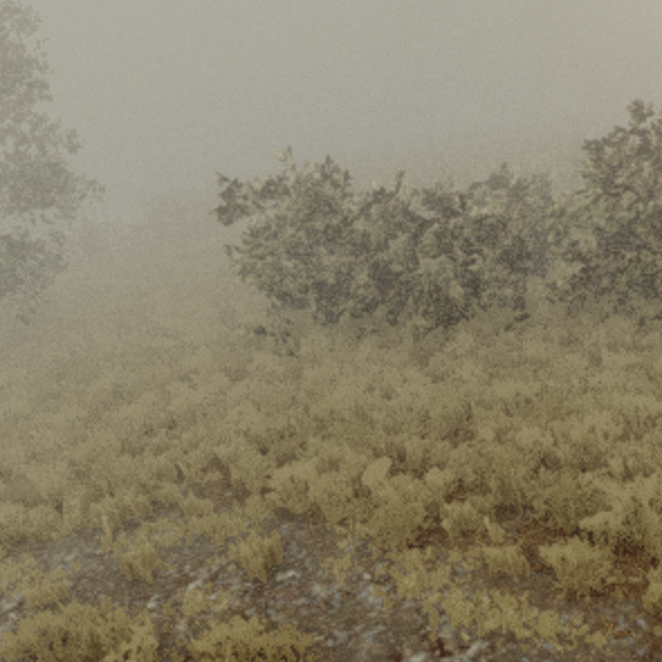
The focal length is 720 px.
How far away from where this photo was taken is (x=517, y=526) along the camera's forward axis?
24.6ft

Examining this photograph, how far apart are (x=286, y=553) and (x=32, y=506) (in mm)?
4544

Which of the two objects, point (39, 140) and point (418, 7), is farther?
point (418, 7)

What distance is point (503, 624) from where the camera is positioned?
591cm

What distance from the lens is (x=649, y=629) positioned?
5557 millimetres

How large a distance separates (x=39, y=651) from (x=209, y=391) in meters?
6.72

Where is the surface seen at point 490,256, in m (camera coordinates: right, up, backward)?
(2.86, 1.24, -12.84)

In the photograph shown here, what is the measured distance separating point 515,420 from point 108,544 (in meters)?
5.46

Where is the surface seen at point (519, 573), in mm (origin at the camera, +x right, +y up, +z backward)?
(1875, -2407, -6680)

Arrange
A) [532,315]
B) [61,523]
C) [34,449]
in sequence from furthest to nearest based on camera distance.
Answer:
1. [532,315]
2. [34,449]
3. [61,523]

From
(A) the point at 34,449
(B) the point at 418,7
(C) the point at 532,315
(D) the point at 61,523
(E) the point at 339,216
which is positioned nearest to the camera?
(D) the point at 61,523

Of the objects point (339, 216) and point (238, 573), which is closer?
point (238, 573)

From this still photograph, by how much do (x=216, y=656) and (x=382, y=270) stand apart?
9.43 meters

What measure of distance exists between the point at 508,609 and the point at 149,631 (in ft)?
11.4

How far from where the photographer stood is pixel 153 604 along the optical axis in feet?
24.8

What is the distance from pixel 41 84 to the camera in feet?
64.1

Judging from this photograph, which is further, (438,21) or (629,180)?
(438,21)

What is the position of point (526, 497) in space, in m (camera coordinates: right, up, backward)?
(2.25, -1.91, -7.84)

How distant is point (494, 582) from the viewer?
21.8 ft

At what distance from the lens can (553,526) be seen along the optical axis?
7.14 m

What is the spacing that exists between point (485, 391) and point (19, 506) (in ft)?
21.8

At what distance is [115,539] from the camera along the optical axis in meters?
9.17
